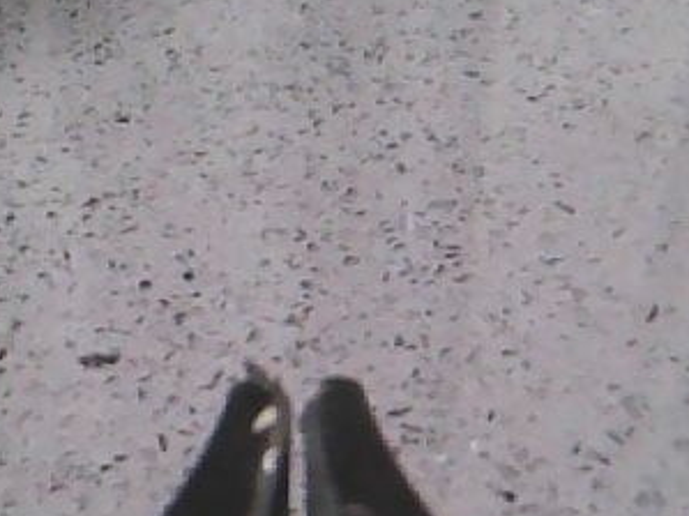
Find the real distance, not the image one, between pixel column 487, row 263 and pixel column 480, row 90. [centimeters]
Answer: approx 5.2 cm
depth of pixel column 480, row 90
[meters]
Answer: Somewhere near 0.232 m.
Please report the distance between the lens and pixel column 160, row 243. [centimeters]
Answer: Looks like 19.7 cm.
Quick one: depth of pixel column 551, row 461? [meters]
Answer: 0.164 m.
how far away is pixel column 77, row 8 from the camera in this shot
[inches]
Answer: The camera is 10.1 in from pixel column 77, row 8.
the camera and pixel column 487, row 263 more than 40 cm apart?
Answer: no
